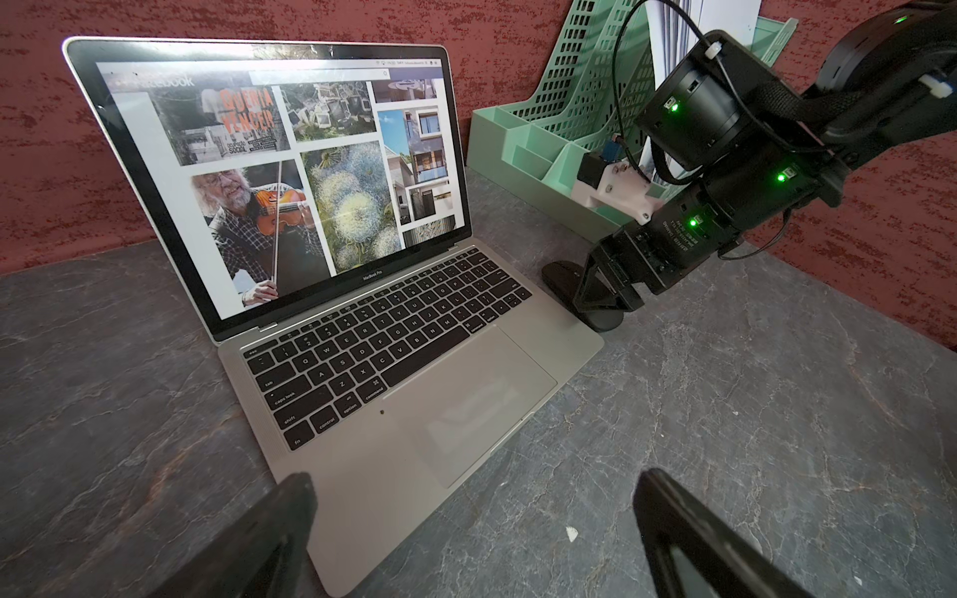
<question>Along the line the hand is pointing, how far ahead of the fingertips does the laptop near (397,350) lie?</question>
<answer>~19.8cm</answer>
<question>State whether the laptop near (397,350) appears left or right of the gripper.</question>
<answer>Left</answer>
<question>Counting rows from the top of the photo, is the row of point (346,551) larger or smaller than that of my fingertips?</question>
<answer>Larger</answer>
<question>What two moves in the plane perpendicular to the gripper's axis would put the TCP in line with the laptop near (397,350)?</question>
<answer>7.4cm to the left, 9.7cm down</answer>
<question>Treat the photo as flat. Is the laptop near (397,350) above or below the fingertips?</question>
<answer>Above</answer>
